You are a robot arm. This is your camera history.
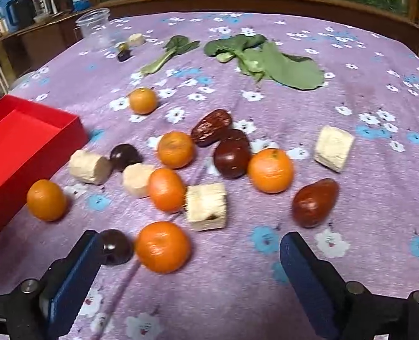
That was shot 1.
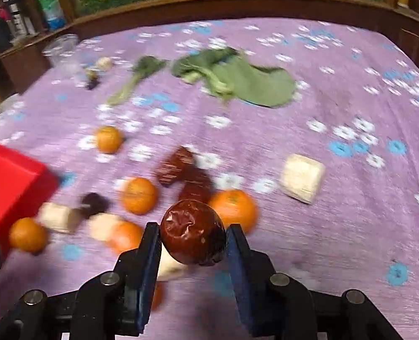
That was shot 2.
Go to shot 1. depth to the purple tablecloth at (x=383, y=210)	18.3 centimeters.
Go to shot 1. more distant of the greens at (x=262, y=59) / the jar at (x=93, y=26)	The jar.
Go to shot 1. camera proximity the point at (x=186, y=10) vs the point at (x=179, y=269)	The point at (x=179, y=269).
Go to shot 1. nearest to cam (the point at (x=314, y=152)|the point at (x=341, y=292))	The point at (x=341, y=292).
